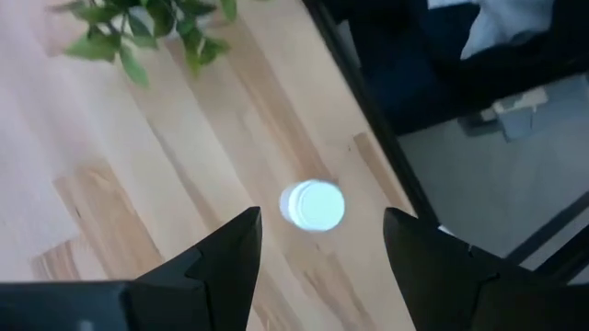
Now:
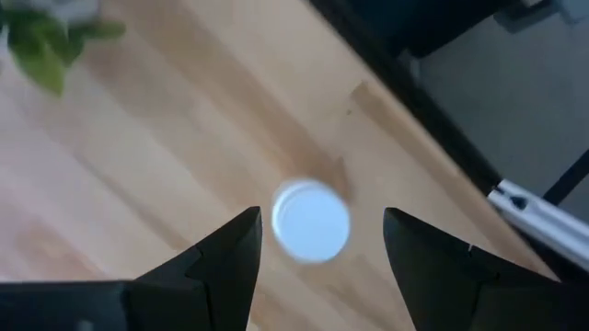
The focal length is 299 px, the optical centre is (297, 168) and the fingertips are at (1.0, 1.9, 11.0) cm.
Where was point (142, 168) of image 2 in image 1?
[197, 149]
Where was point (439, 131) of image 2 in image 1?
[405, 181]
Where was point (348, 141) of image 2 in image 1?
[344, 168]
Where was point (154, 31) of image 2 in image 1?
[234, 56]
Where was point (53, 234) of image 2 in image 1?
[109, 172]
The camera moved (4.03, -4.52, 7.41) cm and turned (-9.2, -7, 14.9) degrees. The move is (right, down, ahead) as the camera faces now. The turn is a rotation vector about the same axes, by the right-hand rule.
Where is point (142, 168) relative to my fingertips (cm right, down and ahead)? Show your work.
Same point in image 1: (197, 149)
Lens distortion: small
With the camera's turn undone = (197, 149) rotated by (9.2, 7, -14.9) degrees = (227, 123)
Disparity in x = 227 - 142 = 85 px
Pixels from centre = 227 - 297 = -70 px
Depth = (focal length * move right - pixels from centre * move ahead) / disparity = (299 * 4.03 - (-70) * 7.41) / 85 = (1204.97 - (-518.7)) / 85 = 1723.67 / 85 = 20.3 cm
Right of the camera = (x - centre x) * depth / focal length = (142 - 297) * 20.3 / 299 = -10.5 cm
Down from the camera = (y - centre y) * depth / focal length = (168 - 168) * 20.3 / 299 = 0.0 cm
Offset = (right, down, depth) - fingertips = (-10.5, 0.0, 20.3) - (1.0, 1.9, 11.0) = (-11.5, -1.9, 9.3) cm
Between the fingers? no
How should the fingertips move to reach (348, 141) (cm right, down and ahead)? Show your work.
Same point in image 1: (344, 168)
Lens distortion: small
With the camera's turn undone = (344, 168) rotated by (9.2, 7, -14.9) degrees = (375, 102)
Disparity in y = 102 - 141 = -39 px
Pixels from centre = 102 - 168 = -66 px
Depth = (focal length * move down - pixels from centre * move ahead) / disparity = (299 * (-4.52) - (-66) * 7.41) / (-39) = (-1351.48 - (-489.06)) / (-39) = -862.42 / (-39) = 22.1 cm
Right of the camera = (x - centre x) * depth / focal length = (348 - 297) * 22.1 / 299 = 3.8 cm
Down from the camera = (y - centre y) * depth / focal length = (141 - 168) * 22.1 / 299 = -2.0 cm
Offset = (right, down, depth) - fingertips = (3.8, -2.0, 22.1) - (1.0, 1.9, 11.0) = (2.8, -3.9, 11.1) cm
Between the fingers? no
